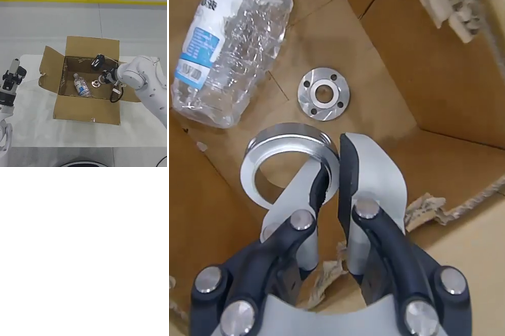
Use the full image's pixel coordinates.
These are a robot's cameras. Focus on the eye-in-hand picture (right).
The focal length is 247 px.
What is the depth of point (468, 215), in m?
0.157
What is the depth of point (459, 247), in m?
0.157
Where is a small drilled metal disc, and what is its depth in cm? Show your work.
Location: (303, 95)
Edge pixels: (324, 67), (324, 121)
Span in pixels = 121 − 67 = 54 px
Real span ≈ 5.9 cm
Distance = focal length × real span ÷ span in pixels = 247 × 5.9 ÷ 54 = 27.0 cm
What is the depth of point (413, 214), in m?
0.167
